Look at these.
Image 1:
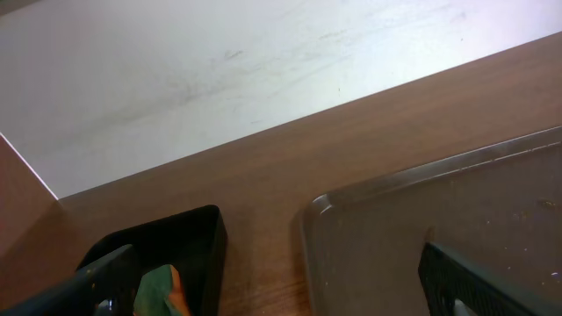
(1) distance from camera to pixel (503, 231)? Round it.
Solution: 0.26 m
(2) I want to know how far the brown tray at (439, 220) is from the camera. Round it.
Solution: 0.29 m
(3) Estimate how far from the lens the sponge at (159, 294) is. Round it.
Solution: 0.29 m
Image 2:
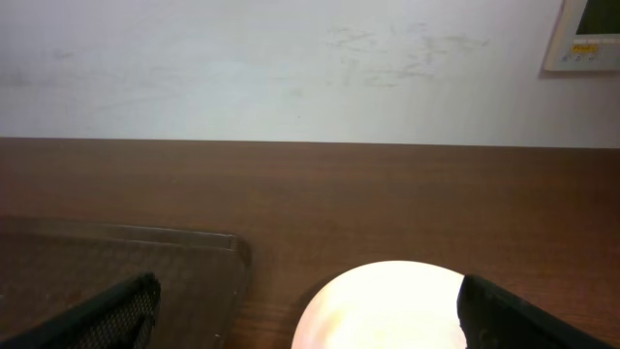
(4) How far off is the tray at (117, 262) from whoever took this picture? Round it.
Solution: 0.35 m
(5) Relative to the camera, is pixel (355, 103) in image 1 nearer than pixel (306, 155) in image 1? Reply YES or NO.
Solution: NO
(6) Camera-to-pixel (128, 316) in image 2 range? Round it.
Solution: 0.08 m
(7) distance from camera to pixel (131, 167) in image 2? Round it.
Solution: 0.55 m
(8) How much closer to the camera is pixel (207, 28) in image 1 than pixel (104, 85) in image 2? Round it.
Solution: 0.10 m
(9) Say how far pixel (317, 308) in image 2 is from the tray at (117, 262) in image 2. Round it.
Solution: 0.24 m
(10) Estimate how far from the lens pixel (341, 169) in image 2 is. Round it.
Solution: 0.53 m
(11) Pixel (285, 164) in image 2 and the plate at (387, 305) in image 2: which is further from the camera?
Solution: Pixel (285, 164) in image 2
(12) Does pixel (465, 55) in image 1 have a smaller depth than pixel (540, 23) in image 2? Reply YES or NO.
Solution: NO
